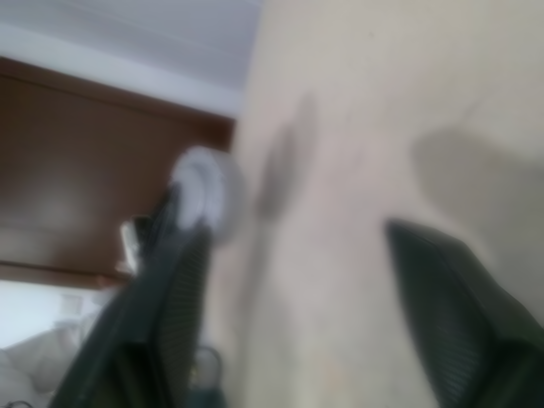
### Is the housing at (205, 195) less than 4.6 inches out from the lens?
Nope.

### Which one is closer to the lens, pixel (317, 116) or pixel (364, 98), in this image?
Pixel (364, 98).

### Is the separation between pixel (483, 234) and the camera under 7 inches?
Yep.

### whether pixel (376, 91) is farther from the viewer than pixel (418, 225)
Yep.

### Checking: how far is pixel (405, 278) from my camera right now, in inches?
3.6 inches.

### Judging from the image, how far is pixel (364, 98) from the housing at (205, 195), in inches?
5.4 inches.

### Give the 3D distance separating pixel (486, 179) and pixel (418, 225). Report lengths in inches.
1.5 inches.

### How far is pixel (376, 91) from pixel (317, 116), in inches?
3.5 inches.

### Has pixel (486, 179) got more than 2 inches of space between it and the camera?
Yep.

